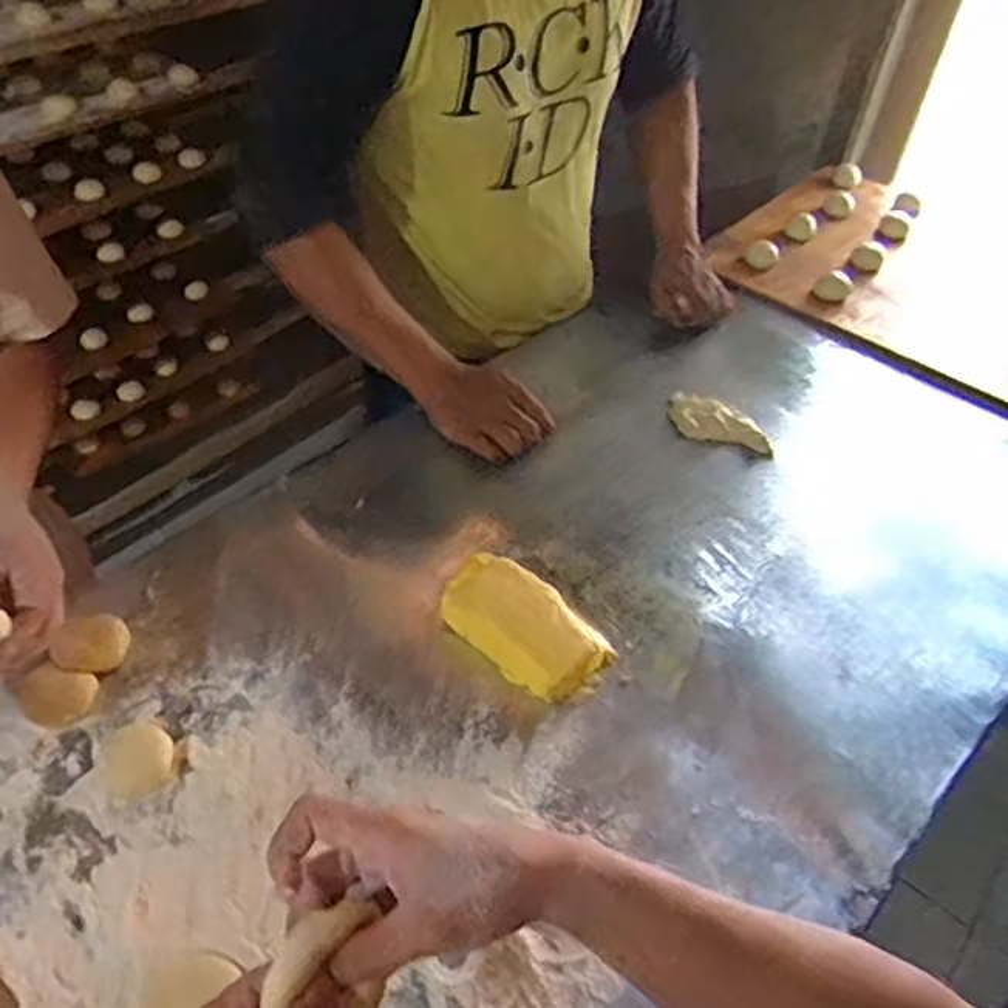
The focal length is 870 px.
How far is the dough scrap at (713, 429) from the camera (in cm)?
96.7
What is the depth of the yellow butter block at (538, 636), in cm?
75.4
